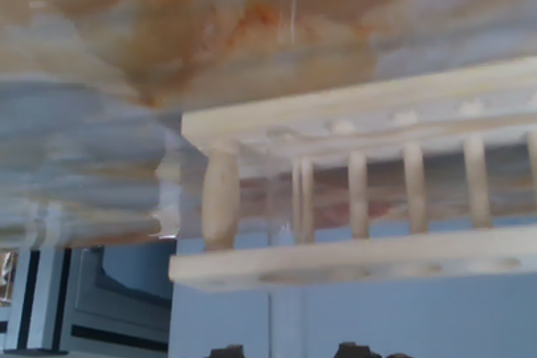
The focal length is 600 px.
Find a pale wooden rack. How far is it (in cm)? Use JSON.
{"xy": [531, 100], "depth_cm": 26.2}
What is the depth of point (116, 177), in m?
0.380
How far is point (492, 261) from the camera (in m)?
0.237
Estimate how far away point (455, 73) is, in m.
0.259
